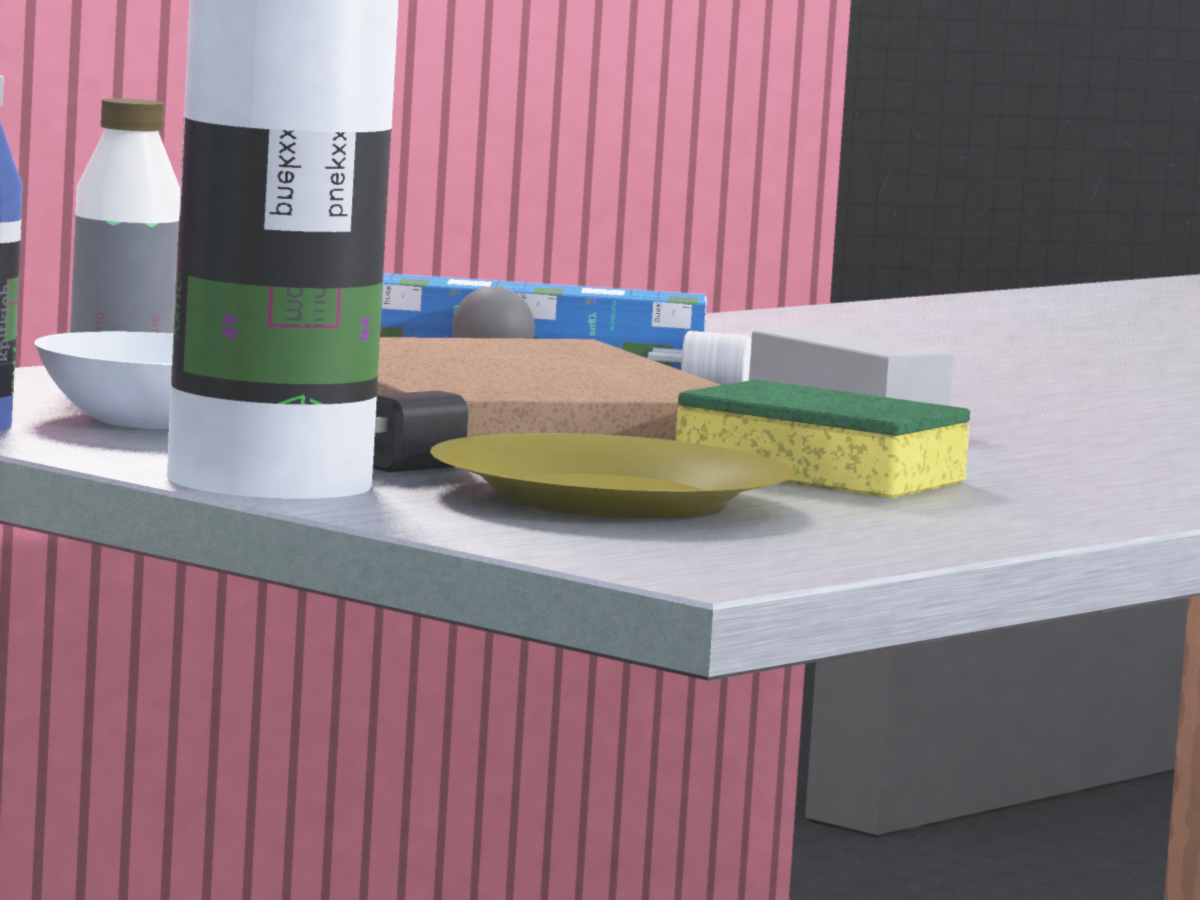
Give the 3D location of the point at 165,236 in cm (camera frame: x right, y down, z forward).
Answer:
(-20.9, -10.3, 226.9)

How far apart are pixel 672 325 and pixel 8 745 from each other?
0.608 metres

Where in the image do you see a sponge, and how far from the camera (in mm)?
(833, 435), 2099 mm

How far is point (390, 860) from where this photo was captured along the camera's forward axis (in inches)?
123.39

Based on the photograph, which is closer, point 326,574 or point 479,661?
point 326,574

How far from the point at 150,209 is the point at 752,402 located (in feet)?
1.084

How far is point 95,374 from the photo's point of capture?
2.133 metres

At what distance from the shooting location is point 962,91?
18.480 ft

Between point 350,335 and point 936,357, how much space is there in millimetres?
412

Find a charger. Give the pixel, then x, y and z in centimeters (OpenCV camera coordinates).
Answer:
[710, 356], at (5.7, -4.8, 242.1)

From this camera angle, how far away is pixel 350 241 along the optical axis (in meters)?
1.982

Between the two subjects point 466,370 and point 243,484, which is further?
point 466,370

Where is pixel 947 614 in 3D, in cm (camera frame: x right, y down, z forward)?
(14.1, 6.7, 191.7)

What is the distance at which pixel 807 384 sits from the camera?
232.4 cm

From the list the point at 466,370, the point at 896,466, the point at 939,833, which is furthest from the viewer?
the point at 939,833

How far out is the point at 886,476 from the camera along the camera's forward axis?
208.7 centimetres

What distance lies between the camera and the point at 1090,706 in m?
4.487

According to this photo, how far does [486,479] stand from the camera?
2.015 meters
